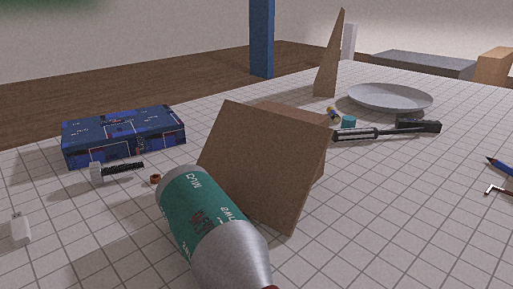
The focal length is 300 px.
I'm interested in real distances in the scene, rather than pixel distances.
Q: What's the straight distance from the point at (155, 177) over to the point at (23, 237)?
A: Approximately 14.0 cm
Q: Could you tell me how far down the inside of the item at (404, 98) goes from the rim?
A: Approximately 1.7 cm
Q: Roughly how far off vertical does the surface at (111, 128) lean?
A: Approximately 90°
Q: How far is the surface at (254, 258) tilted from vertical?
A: Approximately 58°
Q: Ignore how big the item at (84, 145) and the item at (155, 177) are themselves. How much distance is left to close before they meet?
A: Approximately 7.2 cm
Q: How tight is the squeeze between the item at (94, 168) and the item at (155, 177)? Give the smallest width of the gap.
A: Approximately 1.5 cm
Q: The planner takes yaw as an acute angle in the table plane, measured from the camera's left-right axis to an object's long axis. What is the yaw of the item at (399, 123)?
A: Approximately 9°
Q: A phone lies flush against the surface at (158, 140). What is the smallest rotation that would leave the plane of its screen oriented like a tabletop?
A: Approximately 90°
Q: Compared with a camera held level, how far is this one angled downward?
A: Approximately 28°
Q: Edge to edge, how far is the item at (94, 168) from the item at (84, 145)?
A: Approximately 3.4 cm
